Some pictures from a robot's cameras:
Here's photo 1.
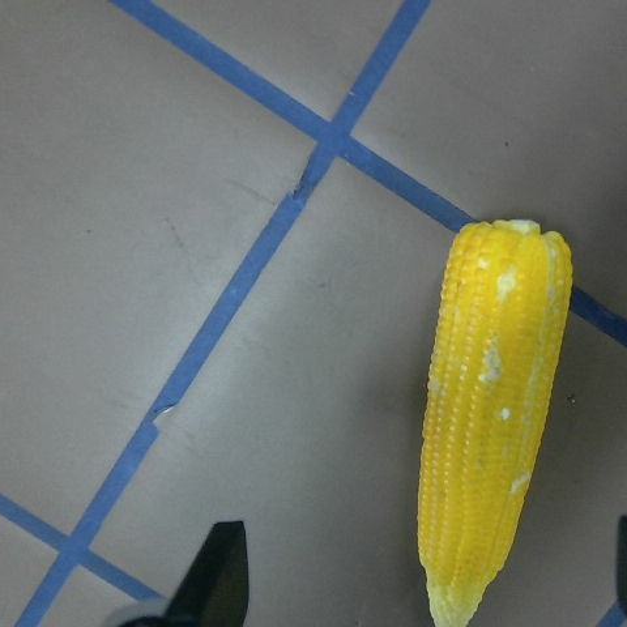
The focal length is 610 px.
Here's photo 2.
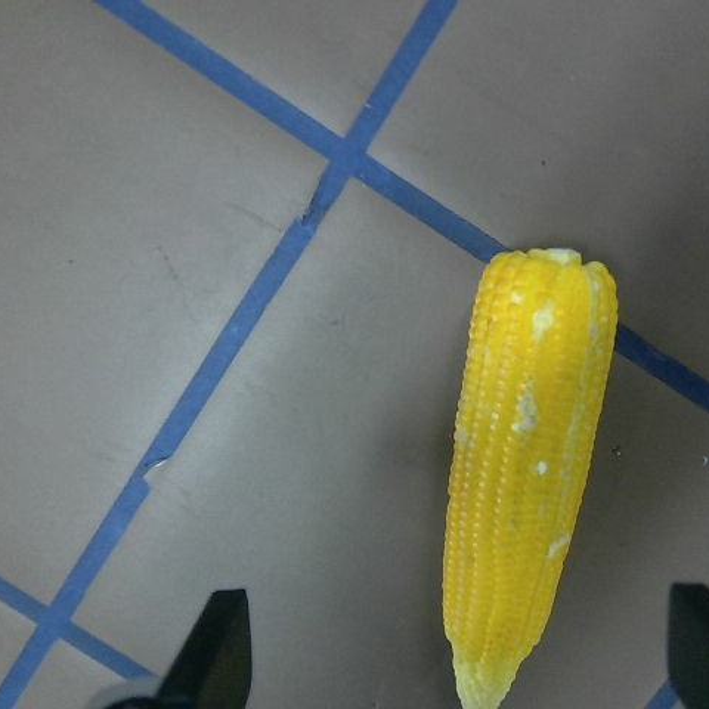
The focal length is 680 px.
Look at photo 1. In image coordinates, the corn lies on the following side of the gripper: right.
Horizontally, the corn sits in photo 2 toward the right.
